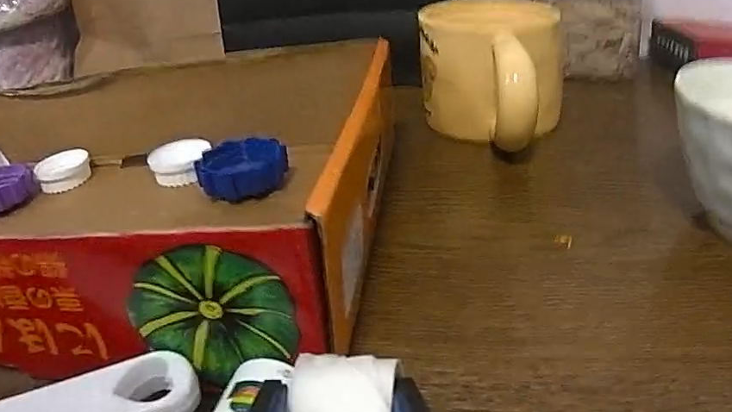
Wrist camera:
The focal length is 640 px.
[request] Write the position of the yellow mug relative to the camera as x, y, z, in mm, using the axes x right, y down, z forward.
[reply] (91, -112, 367)
